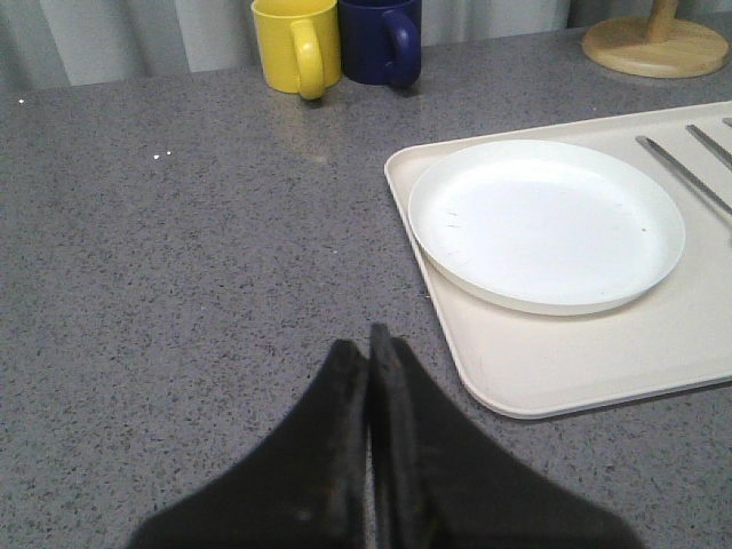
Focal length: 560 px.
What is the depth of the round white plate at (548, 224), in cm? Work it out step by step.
Physical size ≈ 18.2 cm
Edge pixels: (409, 215), (684, 240)
Size in pixels = √((684 - 409)² + (240 - 215)²) = 276 px
Depth = focal length · physical size / size in pixels = 560 · 18.2 / 276 = 36.9 cm
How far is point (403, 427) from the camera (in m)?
0.086
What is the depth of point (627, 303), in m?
0.351
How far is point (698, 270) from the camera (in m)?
0.369
